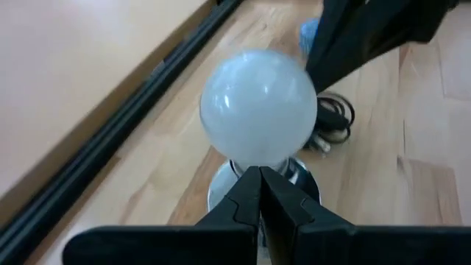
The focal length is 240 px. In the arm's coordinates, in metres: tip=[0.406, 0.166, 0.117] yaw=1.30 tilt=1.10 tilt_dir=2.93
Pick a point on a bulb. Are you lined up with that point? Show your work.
Bulb: at (259, 108)
Spot straight below the gripper: (266, 252)
Gap right in the picture ≈ 0.003 m
Gap up in the picture ≈ 0.025 m
Picture right, in the arm's axes = (cos(yaw), sin(yaw)) = (cos(1.30), sin(1.30)) = (0.267, 0.964)
Picture up, in the arm's axes = (-sin(yaw), cos(yaw)) = (-0.964, 0.267)
Move = gap right × picture right + gap up × picture up = 0.003 × (0.267, 0.964) + 0.025 × (-0.964, 0.267) = (-0.023, 0.010) m
Goal = tip + move = (0.406, 0.166) + (-0.023, 0.010) = (0.383, 0.176) m
Distance to move = √((-0.023)² + 0.010²) = 0.025 m
Lined up (within 0.02 m)? 0.025 ≥ 0.02, so no
